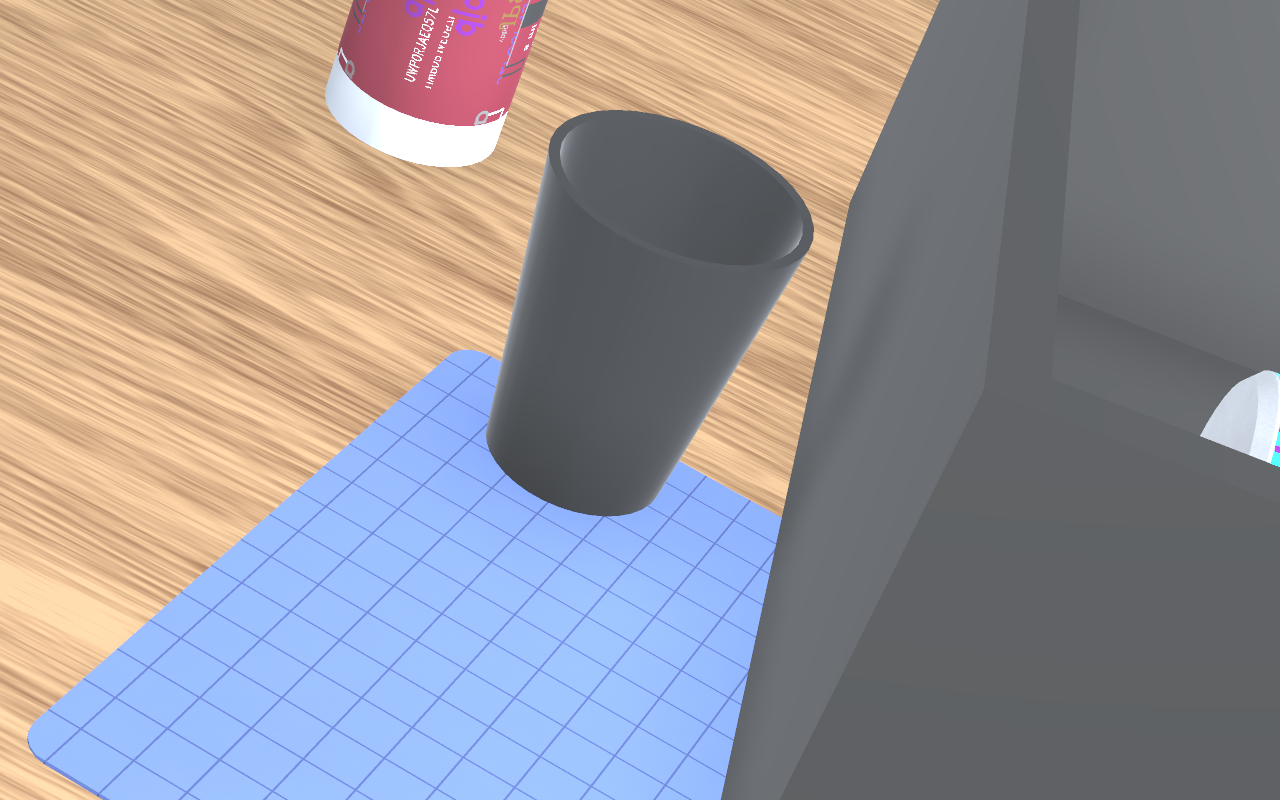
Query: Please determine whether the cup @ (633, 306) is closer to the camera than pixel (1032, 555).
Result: No
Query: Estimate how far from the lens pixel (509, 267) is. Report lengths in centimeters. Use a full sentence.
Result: The depth of pixel (509, 267) is 82.5 centimeters.
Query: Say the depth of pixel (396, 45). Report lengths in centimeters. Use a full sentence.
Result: The depth of pixel (396, 45) is 83.6 centimeters.
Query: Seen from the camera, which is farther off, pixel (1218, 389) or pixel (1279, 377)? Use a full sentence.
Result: Between pixel (1218, 389) and pixel (1279, 377), the one lying at greater depth is pixel (1218, 389).
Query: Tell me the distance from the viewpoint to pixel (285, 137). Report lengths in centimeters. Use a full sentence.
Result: From the viewpoint of this photo, pixel (285, 137) is 84.2 centimeters away.
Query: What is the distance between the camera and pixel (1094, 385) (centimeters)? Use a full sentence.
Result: In this image, the depth of pixel (1094, 385) is roughly 87.6 centimeters.
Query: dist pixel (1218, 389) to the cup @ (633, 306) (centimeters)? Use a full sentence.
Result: The straight-line distance between pixel (1218, 389) and the cup @ (633, 306) is 28.0 centimeters.
